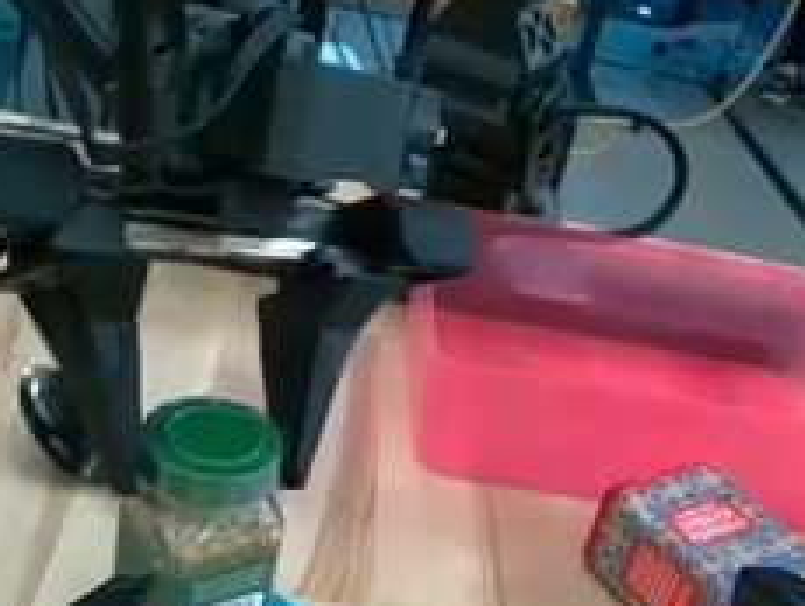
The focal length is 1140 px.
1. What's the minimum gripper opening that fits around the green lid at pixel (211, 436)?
4.0 centimeters, roughly.
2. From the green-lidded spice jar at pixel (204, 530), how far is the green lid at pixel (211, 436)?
Close to 2.9 centimeters.
